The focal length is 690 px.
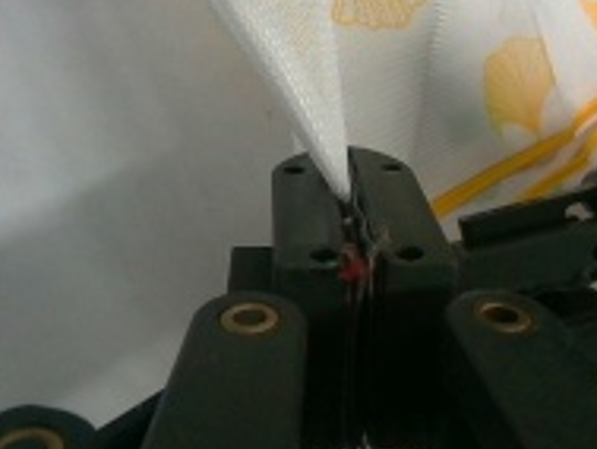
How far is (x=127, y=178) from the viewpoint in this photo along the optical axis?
0.443ft

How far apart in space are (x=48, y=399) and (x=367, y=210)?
61 mm

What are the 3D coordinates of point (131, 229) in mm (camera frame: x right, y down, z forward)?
(-33, 1, 132)

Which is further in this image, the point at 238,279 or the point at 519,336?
the point at 238,279

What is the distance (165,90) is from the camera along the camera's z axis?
148mm

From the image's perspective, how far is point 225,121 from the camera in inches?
6.21

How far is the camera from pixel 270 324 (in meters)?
0.07

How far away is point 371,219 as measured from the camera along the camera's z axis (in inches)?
3.61

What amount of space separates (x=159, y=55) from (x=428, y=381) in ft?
0.32

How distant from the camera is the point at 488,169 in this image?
0.716 feet

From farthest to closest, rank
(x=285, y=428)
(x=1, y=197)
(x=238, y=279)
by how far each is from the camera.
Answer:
(x=1, y=197)
(x=238, y=279)
(x=285, y=428)

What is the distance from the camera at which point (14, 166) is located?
4.68 inches

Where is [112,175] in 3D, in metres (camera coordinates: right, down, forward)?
(-0.037, -0.010, 0.133)

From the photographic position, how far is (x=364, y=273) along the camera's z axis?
0.09m

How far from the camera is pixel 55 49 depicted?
0.13 metres

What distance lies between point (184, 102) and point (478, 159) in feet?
0.34

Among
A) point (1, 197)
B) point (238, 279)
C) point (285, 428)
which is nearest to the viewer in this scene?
point (285, 428)

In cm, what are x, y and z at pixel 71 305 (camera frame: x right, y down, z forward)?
(-4.0, 1.4, 12.0)

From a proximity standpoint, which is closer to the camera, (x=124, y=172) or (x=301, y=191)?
(x=301, y=191)

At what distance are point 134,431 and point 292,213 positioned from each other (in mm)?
41

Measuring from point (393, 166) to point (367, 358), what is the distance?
3.9cm
